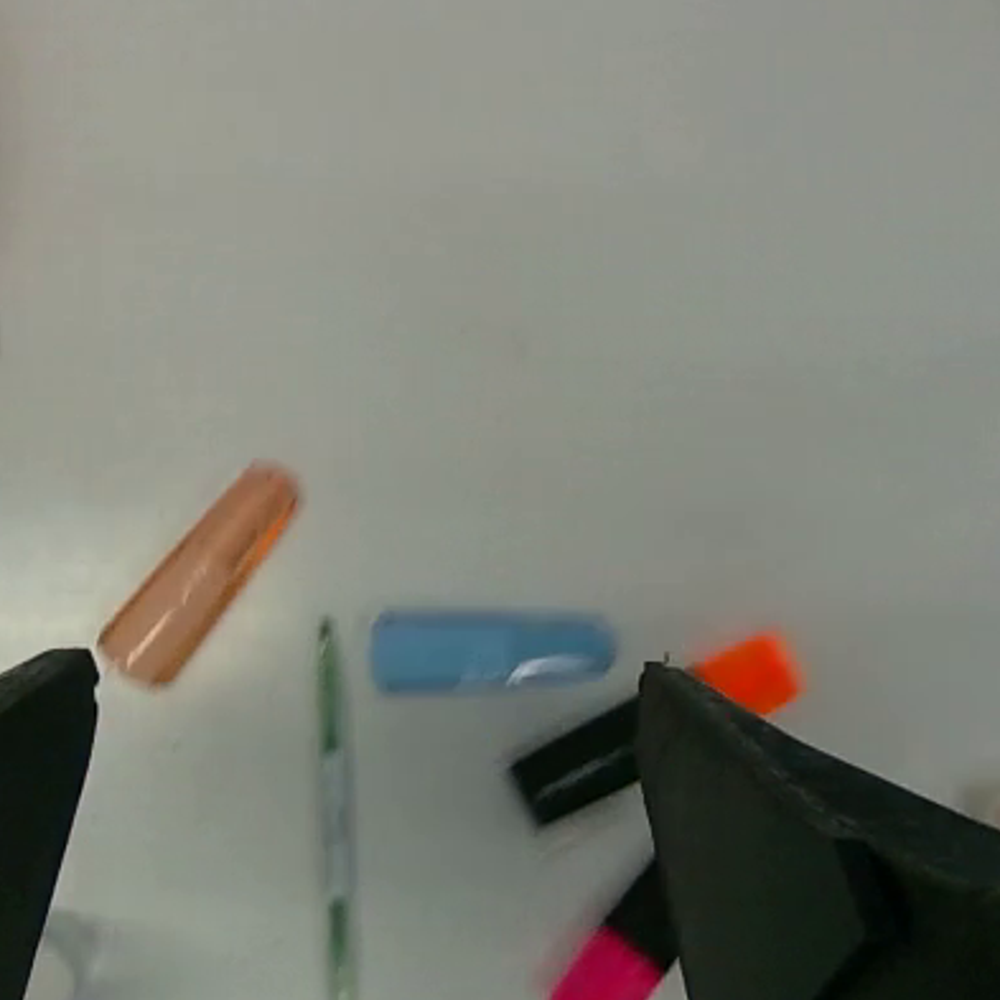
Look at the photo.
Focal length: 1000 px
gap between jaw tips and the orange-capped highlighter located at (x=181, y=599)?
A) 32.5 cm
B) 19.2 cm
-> B) 19.2 cm
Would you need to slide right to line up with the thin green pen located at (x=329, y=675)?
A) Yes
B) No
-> B) No
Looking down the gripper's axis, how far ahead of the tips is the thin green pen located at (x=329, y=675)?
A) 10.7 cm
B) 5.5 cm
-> A) 10.7 cm
